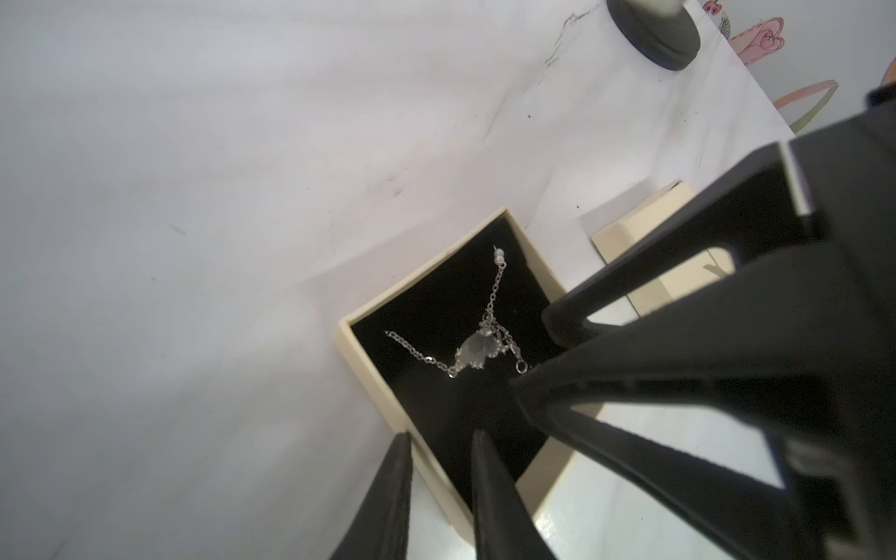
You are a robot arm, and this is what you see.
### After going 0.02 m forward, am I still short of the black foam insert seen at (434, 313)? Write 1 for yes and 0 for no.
1

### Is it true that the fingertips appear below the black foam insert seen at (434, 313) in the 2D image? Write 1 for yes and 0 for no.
1

